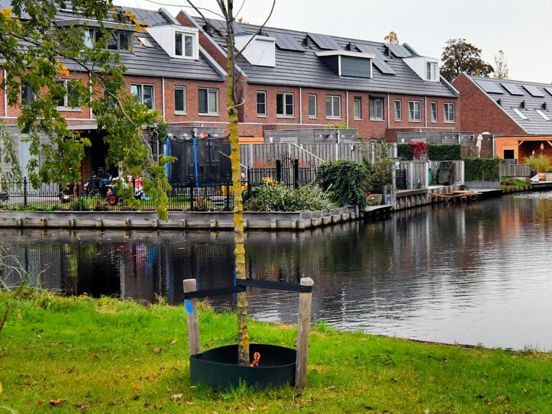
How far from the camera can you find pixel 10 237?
28608 mm

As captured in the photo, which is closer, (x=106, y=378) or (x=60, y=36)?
(x=106, y=378)

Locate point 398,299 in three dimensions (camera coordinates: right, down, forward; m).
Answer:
(2.17, 1.63, 16.13)

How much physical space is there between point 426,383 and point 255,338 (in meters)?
2.62

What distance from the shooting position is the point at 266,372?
7721mm

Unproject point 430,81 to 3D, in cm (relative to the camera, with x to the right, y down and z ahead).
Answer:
(1008, -814, 5912)

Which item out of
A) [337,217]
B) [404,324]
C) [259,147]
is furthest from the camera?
[259,147]

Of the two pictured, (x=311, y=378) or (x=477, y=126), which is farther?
(x=477, y=126)

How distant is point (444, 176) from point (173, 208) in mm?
18416

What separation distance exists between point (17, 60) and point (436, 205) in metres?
29.4

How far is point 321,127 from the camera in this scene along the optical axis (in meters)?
49.5

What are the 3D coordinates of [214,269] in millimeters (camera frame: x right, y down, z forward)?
(-1343, 1404, 20914)

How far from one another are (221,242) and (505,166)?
2827 cm

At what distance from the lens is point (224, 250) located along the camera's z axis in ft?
81.4

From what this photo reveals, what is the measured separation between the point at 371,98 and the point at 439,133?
596 cm

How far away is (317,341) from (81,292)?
8396mm

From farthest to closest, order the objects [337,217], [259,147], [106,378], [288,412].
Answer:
1. [259,147]
2. [337,217]
3. [106,378]
4. [288,412]

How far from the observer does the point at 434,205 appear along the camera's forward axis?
1549 inches

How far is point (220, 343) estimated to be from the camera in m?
9.97

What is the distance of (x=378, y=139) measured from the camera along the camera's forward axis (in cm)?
3772

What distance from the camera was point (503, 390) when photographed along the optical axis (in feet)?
26.0

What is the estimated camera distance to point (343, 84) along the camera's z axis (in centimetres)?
5177

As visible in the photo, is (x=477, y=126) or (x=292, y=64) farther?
(x=477, y=126)
